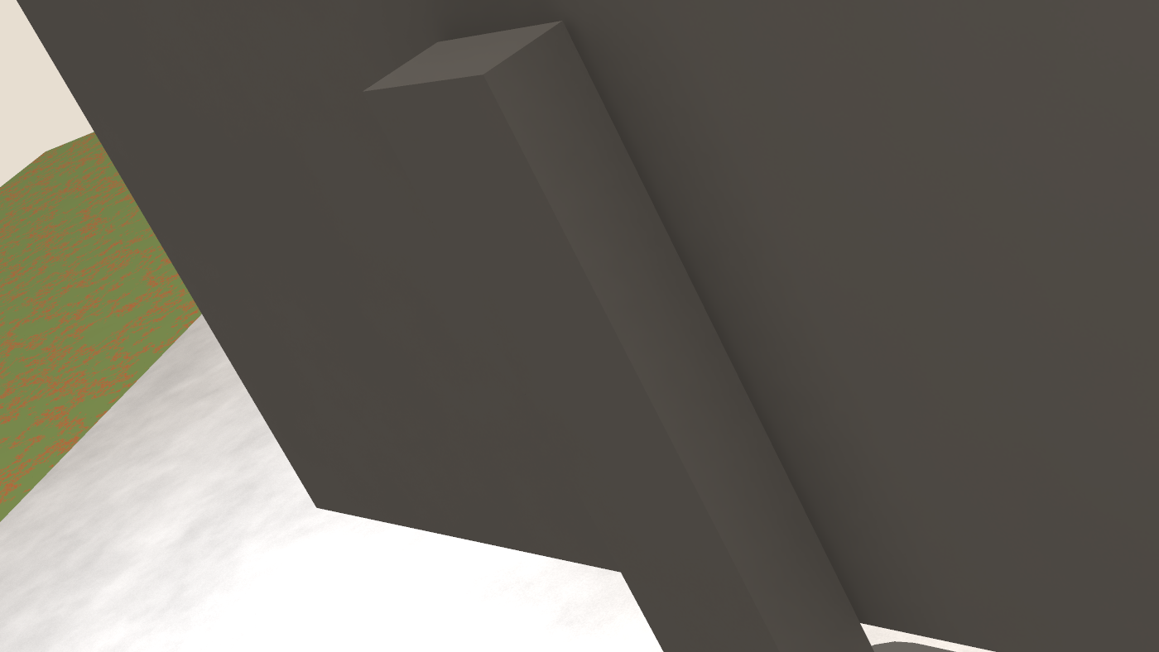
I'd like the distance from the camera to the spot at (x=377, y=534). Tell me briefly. The camera is 100 cm from the spot at (x=377, y=534).
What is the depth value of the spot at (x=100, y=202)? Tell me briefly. 585 cm, roughly.
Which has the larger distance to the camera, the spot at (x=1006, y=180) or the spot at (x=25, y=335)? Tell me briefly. The farther one is the spot at (x=25, y=335).
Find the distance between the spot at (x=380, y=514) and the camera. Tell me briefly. Close to 72 cm.
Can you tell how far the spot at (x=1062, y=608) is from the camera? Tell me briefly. Maybe 45 cm.
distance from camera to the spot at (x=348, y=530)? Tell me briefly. Maybe 102 cm.
